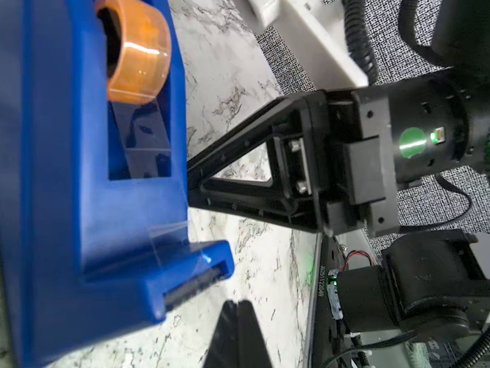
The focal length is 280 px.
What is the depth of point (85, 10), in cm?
8.4
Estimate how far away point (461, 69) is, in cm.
13.7
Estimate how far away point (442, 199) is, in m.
0.557
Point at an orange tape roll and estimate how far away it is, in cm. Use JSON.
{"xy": [134, 23], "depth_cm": 8.4}
